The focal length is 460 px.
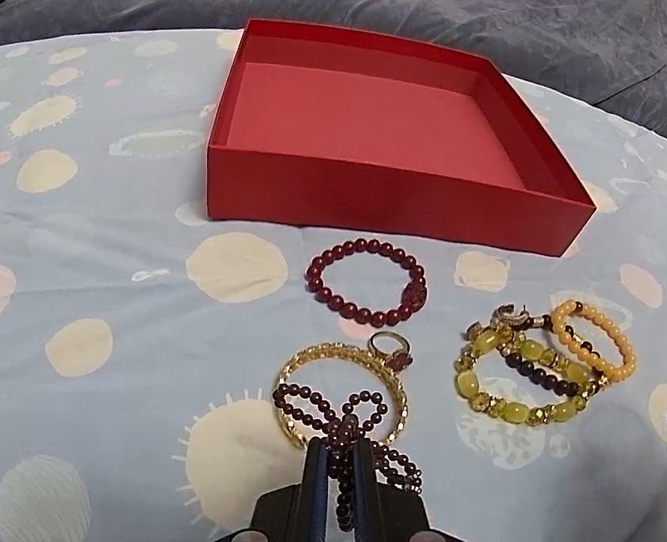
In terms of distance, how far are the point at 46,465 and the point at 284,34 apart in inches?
15.61

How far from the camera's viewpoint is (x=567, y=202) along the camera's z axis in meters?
0.261

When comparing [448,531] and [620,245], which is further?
[620,245]

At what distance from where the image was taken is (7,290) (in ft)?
0.674

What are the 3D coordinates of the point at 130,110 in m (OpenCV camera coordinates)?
(-0.162, -0.134, 0.333)

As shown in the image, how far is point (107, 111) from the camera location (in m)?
0.330

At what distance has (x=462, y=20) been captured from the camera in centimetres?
90.0

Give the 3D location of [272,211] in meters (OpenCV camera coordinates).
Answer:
(-0.034, -0.034, 0.261)

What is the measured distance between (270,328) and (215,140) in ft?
0.362

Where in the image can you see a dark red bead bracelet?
[368, 289]

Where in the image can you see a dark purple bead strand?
(338, 420)

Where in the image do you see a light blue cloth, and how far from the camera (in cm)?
(1, 296), 20.2 cm

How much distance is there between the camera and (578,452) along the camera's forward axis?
0.202 m

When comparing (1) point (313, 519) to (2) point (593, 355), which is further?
(2) point (593, 355)

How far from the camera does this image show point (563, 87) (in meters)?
0.959

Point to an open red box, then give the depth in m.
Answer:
(383, 199), 0.258 m

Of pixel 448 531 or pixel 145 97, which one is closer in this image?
pixel 448 531

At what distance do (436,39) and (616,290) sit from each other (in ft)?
2.548

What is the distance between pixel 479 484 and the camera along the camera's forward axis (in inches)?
7.22

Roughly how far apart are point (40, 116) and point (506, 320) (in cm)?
38.5

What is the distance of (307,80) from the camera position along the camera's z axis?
1.330ft
